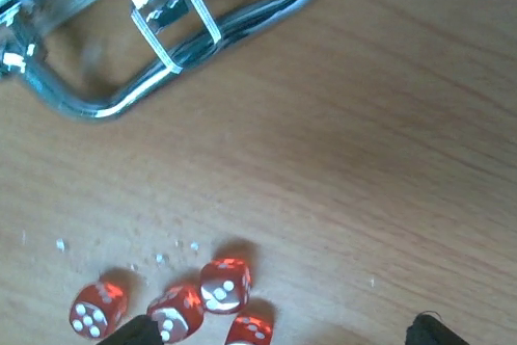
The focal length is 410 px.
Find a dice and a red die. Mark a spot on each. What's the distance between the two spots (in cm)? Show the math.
Dice: pixel (99, 306), depth: about 14.9 cm
Red die: pixel (226, 275), depth: about 14.3 cm
Difference in the image plane: about 4.9 cm
Depth difference = 14.9 - 14.3 = 0.6 cm
Total distance = sqrt(difference in the image plane^2 + depth difference^2) = sqrt(4.9^2 + 0.6^2) = 4.9 cm
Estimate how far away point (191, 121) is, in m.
0.15
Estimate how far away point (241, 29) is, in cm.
13.2
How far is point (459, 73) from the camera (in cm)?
13.4
